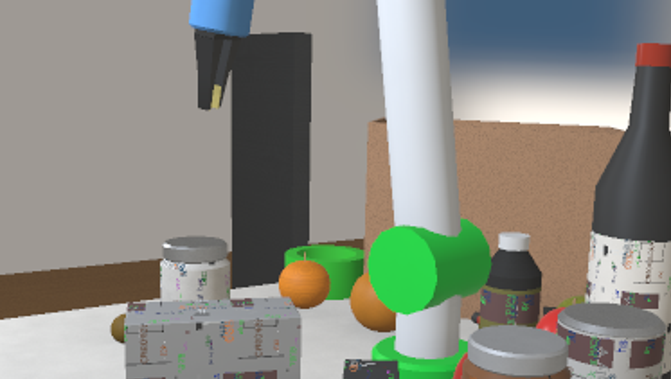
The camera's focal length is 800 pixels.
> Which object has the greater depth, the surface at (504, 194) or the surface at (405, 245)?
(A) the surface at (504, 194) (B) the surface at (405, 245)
(A)
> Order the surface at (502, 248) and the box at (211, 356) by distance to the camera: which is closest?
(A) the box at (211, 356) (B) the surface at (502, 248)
(A)
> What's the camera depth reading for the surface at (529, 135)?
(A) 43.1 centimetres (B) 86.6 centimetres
(B)
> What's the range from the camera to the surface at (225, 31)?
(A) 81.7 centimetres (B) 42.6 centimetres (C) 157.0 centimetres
(A)
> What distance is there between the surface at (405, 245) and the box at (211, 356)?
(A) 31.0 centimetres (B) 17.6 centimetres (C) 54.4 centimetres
(B)
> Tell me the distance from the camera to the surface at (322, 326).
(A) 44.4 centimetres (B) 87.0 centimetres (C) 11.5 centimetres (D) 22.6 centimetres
(B)
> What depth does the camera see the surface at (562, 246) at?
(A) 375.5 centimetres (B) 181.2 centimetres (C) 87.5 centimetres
(C)
